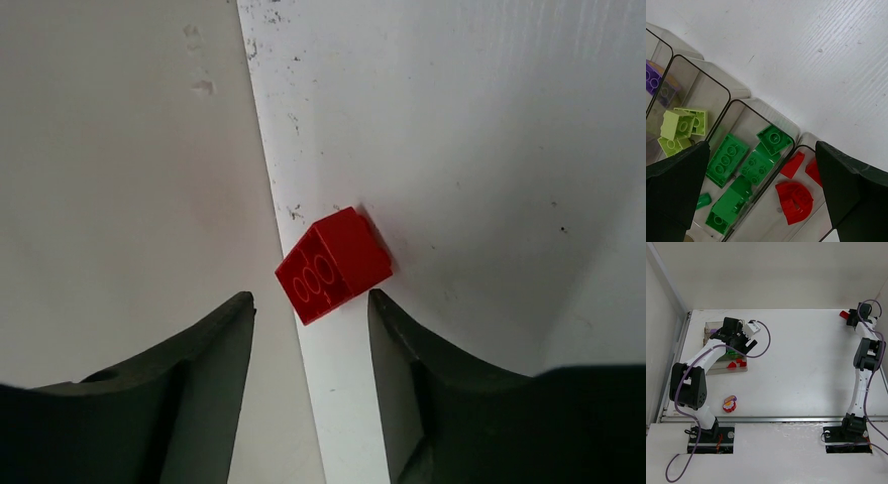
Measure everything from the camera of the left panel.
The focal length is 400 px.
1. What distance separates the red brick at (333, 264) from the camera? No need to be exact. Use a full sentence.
The camera sees the red brick at (333, 264) at a depth of 15 centimetres.
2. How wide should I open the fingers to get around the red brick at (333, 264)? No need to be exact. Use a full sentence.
From the image, the width of the red brick at (333, 264) is estimated at 3 centimetres.
